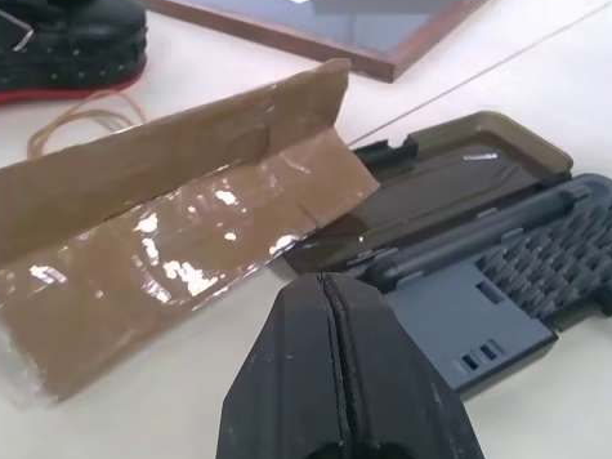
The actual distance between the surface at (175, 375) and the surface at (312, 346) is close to 6.4 inches.
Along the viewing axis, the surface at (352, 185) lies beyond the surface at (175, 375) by 3.3 inches.
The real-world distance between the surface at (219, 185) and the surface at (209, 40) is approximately 10.7 inches.
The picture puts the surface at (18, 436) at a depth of 7.4 inches.
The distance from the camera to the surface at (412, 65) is 18.0 inches.
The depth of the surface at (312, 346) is 2.7 inches.
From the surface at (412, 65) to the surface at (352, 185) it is 8.2 inches.
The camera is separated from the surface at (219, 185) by 10.4 inches.
